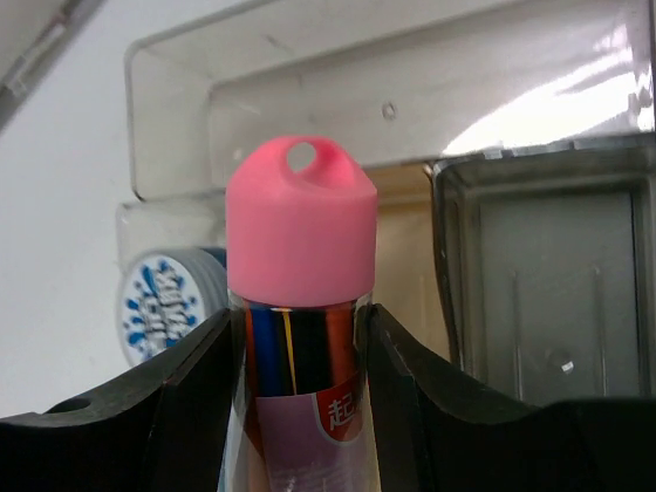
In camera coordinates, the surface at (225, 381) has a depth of 4.8 inches.
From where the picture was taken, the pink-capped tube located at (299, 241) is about 4.4 inches away.
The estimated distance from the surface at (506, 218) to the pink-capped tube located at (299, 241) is 5.1 inches.
